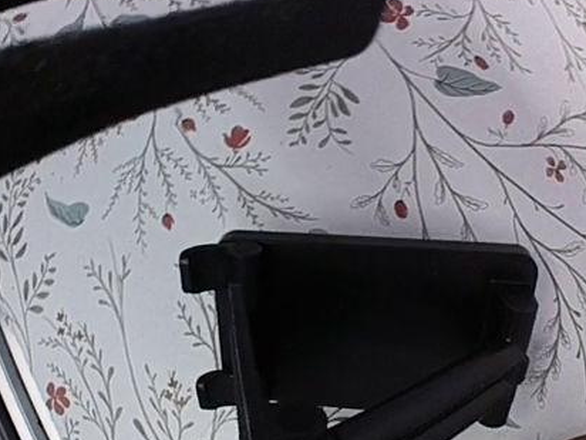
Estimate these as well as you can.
(1) So how much further back is the surface at (447, 107) than the surface at (485, 276), then? I need it in cm. No need to be exact.
Solution: 6 centimetres.
(2) So how much further back is the surface at (559, 26) than the surface at (585, 291), then? I need it in cm. No need to be exact.
Solution: 3 centimetres.
(3) Please report the distance between the lens and the surface at (141, 151). I need it in cm. No need to be exact.
Solution: 22 centimetres.
(4) Depth to the surface at (340, 103), please. I need it in cm. No need to be exact.
Solution: 22 centimetres.
(5) If I drew a straight line from the surface at (447, 107) to the surface at (340, 103), how long would it be? I need it in cm. No need to be exact.
Solution: 5 centimetres.
(6) Has the surface at (114, 319) got more than 40 centimetres of space between it and the camera?
Solution: No.
(7) What's the spatial distance between the surface at (559, 26) and the surface at (485, 276)? I need it in cm. No need to be exact.
Solution: 16 centimetres.
